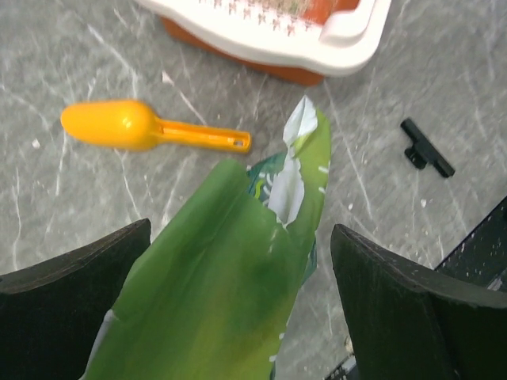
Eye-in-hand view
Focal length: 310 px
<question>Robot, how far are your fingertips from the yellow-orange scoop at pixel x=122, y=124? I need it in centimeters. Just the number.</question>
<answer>26.4</answer>
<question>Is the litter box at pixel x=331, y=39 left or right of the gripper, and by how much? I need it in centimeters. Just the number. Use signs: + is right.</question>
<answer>8.3</answer>
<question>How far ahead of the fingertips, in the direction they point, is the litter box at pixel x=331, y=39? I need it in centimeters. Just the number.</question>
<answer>23.7</answer>
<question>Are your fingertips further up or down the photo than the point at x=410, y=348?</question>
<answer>up</answer>
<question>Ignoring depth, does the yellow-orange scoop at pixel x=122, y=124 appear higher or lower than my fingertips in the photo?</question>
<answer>higher</answer>
